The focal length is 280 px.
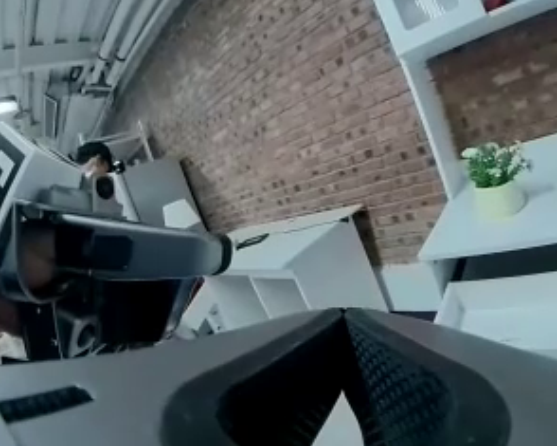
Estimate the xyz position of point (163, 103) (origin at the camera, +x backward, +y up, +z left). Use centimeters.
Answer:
(-243.3, 102.5, 106.5)

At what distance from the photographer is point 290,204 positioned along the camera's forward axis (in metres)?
1.81

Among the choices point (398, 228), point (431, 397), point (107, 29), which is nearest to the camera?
point (431, 397)

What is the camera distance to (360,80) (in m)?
1.17

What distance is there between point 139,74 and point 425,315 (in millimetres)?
3204

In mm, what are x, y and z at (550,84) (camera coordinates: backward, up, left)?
(-643, 470, -952)

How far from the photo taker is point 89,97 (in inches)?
111.42

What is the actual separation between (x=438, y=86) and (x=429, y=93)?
155mm

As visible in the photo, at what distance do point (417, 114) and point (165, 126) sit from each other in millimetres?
2252

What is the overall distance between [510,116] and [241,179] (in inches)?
66.37

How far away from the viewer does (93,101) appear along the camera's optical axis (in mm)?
3003

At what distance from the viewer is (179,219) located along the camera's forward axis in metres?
1.78

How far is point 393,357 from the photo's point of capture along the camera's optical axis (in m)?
0.08

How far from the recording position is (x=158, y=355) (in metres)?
0.08

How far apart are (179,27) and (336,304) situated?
2.24 m

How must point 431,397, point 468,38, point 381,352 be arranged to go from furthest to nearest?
point 468,38 > point 381,352 > point 431,397

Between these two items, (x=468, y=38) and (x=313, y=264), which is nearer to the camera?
(x=468, y=38)

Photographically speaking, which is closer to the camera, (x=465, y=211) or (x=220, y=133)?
(x=465, y=211)

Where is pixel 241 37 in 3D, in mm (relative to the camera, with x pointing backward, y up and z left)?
(-1550, 1113, 273)

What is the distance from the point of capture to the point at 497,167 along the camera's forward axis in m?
0.54

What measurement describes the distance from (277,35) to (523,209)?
1.45 metres

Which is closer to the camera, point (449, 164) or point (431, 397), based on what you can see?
point (431, 397)

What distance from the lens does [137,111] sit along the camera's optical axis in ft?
9.50
